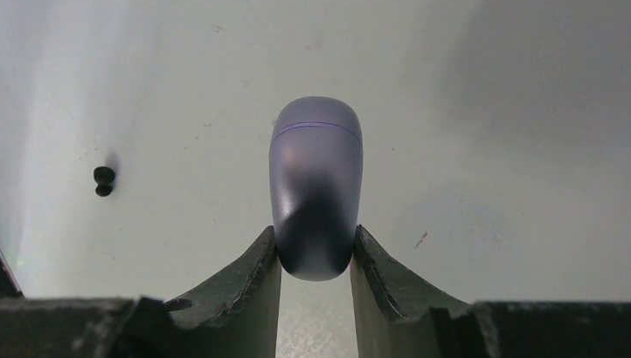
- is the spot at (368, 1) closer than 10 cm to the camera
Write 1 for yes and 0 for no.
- 0
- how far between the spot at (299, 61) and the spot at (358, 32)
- 3.7 cm
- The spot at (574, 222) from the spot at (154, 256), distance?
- 29.3 cm
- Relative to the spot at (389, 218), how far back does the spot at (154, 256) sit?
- 12.2 cm
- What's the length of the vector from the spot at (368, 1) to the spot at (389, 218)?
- 10.7 cm
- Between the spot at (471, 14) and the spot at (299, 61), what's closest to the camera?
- the spot at (471, 14)
